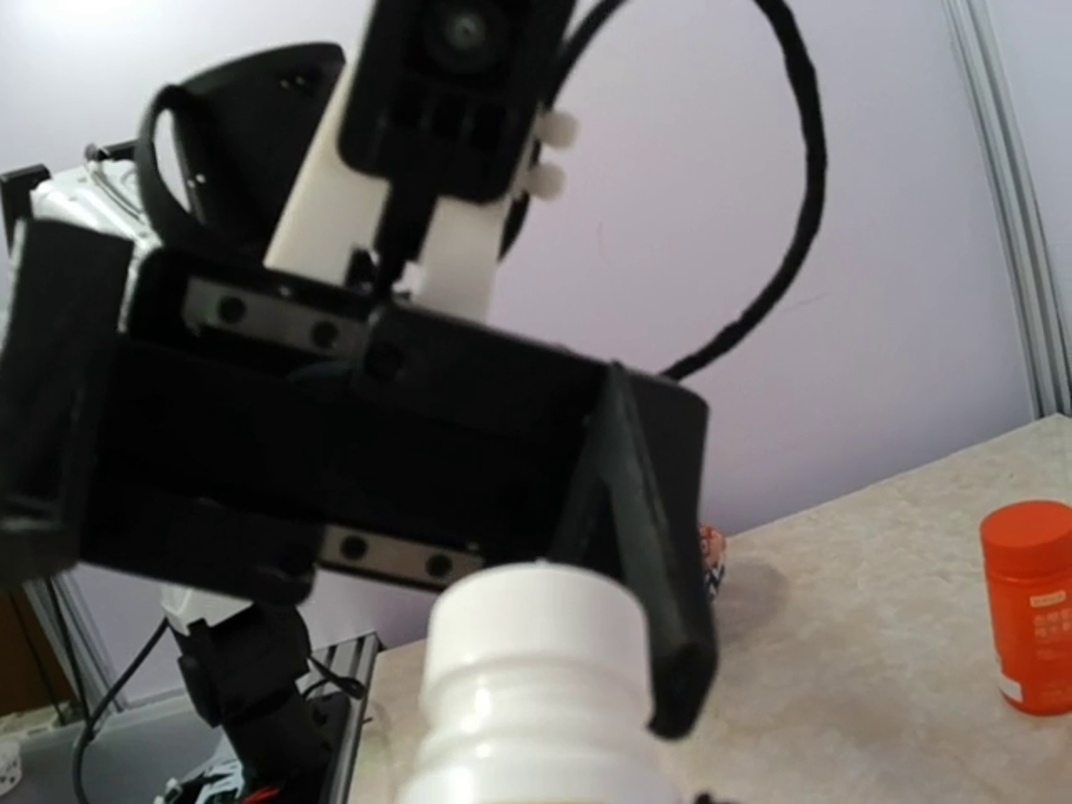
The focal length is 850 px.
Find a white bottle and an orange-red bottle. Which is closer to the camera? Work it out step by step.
White bottle: pixel (538, 677), depth ≈ 9.0 cm
Orange-red bottle: pixel (1025, 535), depth ≈ 39.3 cm
Comparison: 9.0 < 39.3
Answer: white bottle
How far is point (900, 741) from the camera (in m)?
0.43
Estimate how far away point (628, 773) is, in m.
0.08
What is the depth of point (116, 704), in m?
0.79
